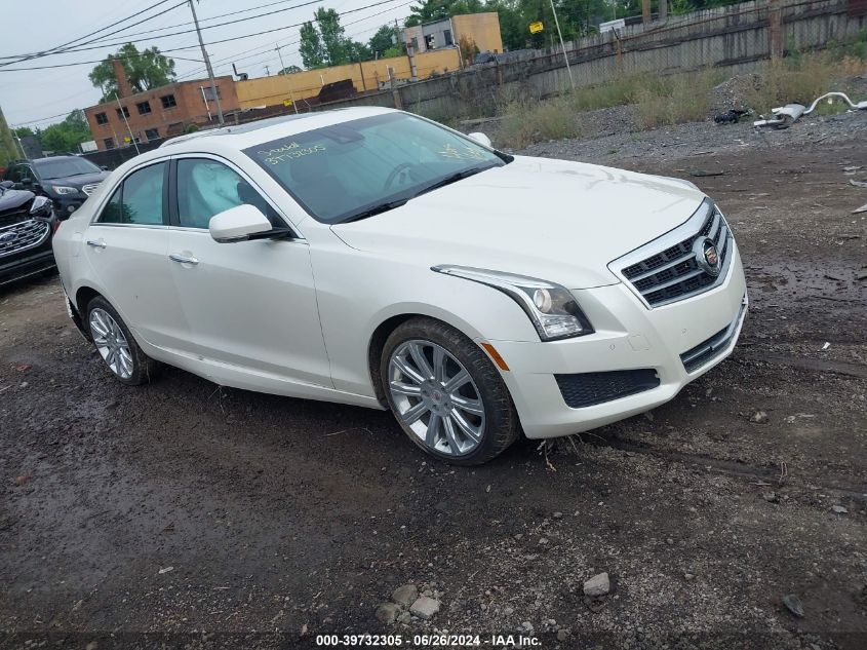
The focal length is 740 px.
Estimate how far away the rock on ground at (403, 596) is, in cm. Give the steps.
Edge pixels: (391, 595), (418, 595)
Actual size ≈ 10.6 cm
Apparent size = 418 - 391 = 27 px
Depth = focal length × actual size / apparent size = 740 × 10.6 / 27 = 290.5 cm
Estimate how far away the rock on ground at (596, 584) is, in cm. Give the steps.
Edge pixels: (582, 585), (610, 584)
Actual size ≈ 10.4 cm
Apparent size = √((610 - 582)² + (585 - 584)²) = 28 px
Depth = focal length × actual size / apparent size = 740 × 10.4 / 28 = 274.9 cm
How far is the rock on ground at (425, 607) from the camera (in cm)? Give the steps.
Edge pixels: (411, 604), (438, 612)
Actual size ≈ 10.7 cm
Apparent size = √((438 - 411)² + (612 - 604)²) = 28 px
Depth = focal length × actual size / apparent size = 740 × 10.7 / 28 = 282.8 cm
